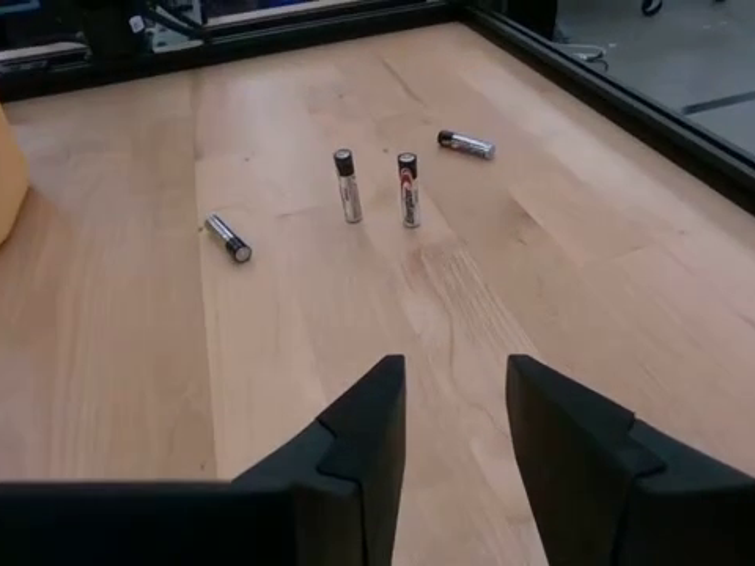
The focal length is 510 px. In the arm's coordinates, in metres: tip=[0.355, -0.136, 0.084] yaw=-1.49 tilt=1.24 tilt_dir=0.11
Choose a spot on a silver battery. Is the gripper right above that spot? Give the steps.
Silver battery: pixel (405, 159)
Where the gripper would land: (462, 545)
Gap right in the image ≈ -0.016 m
Gap up in the image ≈ 0.175 m
Image right, in the arm's axes = (cos(yaw), sin(yaw)) = (cos(-1.49), sin(-1.49)) = (0.081, -0.997)
Image up, in the arm's axes = (-sin(yaw), cos(yaw)) = (0.997, 0.081)
Move = gap right · image right + gap up · image up = -0.016 · (0.081, -0.997) + 0.175 · (0.997, 0.081) = (0.173, 0.030) m
Goal = tip + move = (0.355, -0.136) + (0.173, 0.030) = (0.528, -0.106) m
Length of the move = √(0.173² + 0.030²) = 0.176 m
Lined up (within 0.02 m)? 0.176 ≥ 0.02, so no
